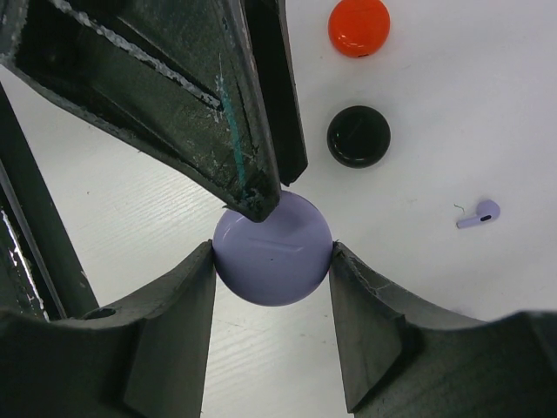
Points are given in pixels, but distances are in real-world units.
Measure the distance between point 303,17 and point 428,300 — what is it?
255 millimetres

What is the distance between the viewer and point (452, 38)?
27.6 centimetres

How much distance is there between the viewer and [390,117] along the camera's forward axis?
0.277 metres

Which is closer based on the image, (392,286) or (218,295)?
(392,286)

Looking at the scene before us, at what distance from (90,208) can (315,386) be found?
24.3 cm

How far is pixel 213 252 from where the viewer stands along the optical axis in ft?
0.443

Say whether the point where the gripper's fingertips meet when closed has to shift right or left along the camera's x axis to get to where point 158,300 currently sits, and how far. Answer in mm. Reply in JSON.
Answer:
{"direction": "left", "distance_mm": 28}

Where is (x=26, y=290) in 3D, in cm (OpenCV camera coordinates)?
(-22.0, 7.0, 29.4)

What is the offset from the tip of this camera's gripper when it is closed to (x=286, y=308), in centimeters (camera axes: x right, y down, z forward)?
(0.9, 6.3, 12.6)

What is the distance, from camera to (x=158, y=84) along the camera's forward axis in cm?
9.5

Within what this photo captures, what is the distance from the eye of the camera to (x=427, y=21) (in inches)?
10.96

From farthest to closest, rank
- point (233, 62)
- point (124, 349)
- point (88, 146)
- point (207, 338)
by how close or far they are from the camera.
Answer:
1. point (88, 146)
2. point (207, 338)
3. point (233, 62)
4. point (124, 349)

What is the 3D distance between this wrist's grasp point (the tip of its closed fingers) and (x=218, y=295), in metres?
0.150

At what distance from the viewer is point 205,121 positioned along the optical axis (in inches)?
3.80

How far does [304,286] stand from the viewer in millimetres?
135

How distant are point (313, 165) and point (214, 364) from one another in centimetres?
18.3

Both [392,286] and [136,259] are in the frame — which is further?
[136,259]

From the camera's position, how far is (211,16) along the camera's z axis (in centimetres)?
8.5

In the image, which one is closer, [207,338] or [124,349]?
[124,349]

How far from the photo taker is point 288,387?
0.272m

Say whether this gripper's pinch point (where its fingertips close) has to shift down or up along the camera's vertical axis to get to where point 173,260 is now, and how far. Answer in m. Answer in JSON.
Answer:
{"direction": "down", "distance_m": 0.026}

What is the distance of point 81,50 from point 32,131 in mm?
272

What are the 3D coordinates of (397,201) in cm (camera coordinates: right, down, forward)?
(9.5, -0.7, 27.2)

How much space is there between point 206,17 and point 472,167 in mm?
252

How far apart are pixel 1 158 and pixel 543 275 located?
0.470 metres

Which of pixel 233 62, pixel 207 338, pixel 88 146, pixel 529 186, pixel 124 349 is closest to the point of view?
pixel 124 349

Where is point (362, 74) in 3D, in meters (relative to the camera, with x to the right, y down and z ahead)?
(0.070, -0.113, 0.281)
